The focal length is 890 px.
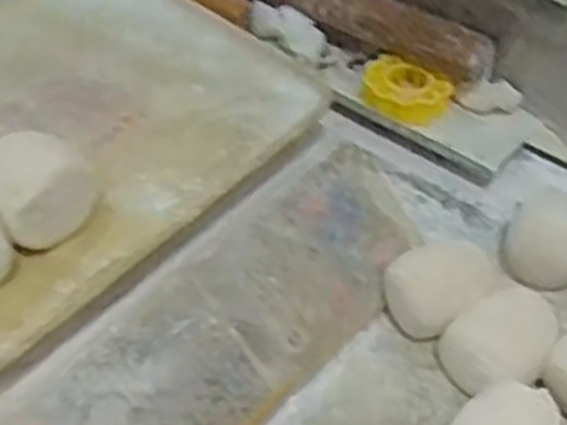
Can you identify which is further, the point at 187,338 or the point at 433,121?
the point at 433,121

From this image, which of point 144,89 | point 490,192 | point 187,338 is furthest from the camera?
point 490,192

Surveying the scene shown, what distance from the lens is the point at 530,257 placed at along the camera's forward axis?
540mm

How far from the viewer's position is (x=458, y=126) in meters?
0.632

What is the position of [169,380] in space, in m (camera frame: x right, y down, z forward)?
(-0.058, 0.087, 0.462)

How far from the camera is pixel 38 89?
53.6 centimetres

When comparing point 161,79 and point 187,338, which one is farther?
point 161,79

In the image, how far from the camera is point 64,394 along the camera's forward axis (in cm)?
44.0

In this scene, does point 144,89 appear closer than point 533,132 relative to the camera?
Yes

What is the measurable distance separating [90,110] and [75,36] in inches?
2.65

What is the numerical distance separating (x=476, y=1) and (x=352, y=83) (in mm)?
108

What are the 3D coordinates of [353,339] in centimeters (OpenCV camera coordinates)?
(4.1, 7.5, 52.0)

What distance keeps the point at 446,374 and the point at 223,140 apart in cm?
18.5

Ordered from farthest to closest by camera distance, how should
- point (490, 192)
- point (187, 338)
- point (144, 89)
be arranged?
1. point (490, 192)
2. point (144, 89)
3. point (187, 338)

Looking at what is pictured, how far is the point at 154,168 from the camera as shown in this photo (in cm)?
49.4

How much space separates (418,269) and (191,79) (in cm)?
17.7

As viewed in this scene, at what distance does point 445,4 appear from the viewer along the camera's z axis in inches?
24.93

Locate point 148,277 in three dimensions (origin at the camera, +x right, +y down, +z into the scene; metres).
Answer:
(-0.070, 0.033, 0.463)

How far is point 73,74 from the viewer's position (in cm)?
54.1

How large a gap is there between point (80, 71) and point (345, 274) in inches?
7.91

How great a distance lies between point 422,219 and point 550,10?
0.162 metres

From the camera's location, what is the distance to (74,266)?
45.2cm

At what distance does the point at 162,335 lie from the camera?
1.520 ft
